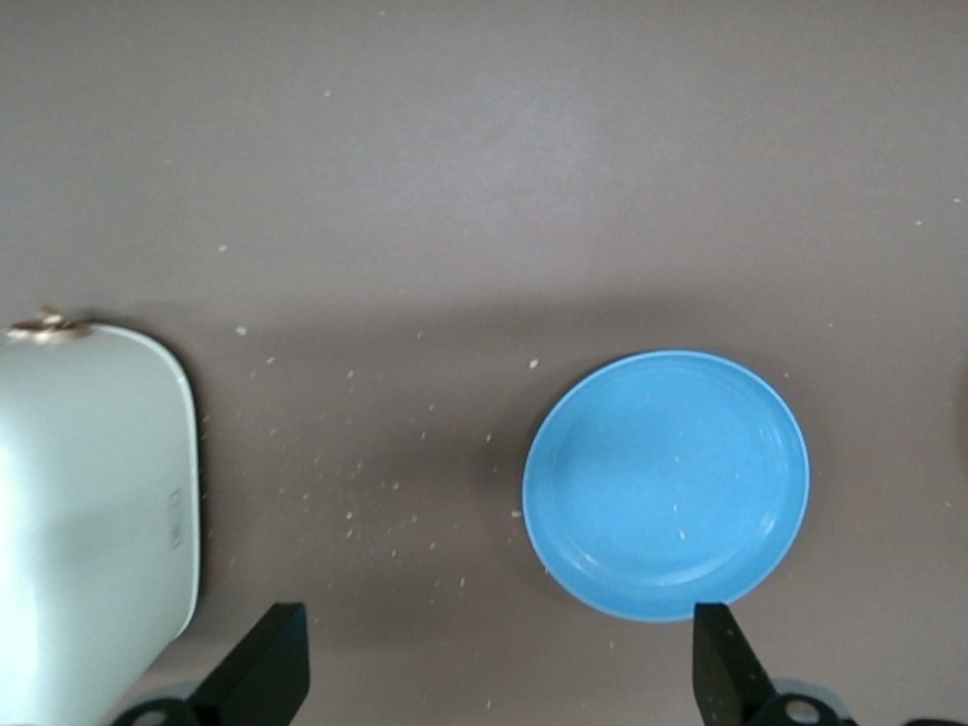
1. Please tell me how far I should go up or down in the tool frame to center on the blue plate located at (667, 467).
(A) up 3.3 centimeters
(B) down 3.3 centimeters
B
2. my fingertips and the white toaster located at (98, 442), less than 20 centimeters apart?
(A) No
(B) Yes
A
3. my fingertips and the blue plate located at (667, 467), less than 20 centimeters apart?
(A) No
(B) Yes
A
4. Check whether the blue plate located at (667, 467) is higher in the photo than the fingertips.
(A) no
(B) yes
B
